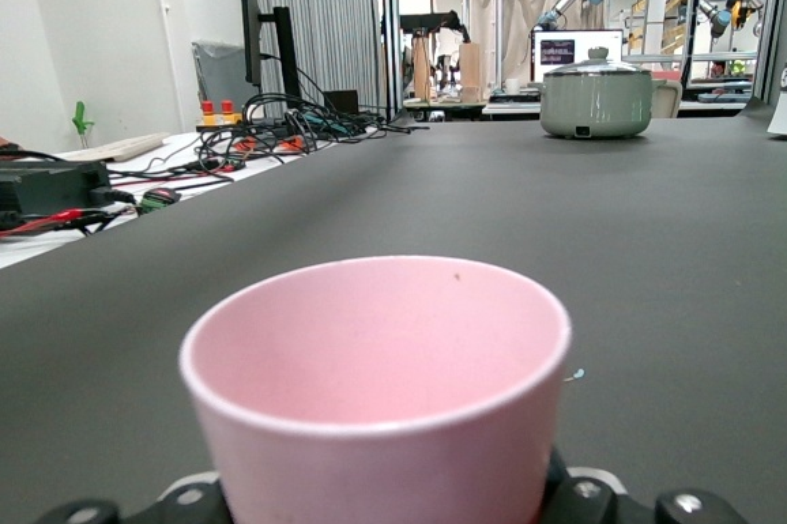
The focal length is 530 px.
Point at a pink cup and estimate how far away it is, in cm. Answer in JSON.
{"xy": [376, 395], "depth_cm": 14.2}
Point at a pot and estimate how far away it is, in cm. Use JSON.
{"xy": [597, 98], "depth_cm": 110.7}
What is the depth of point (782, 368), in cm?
23.8
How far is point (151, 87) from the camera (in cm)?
250.1
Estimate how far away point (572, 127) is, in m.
1.149
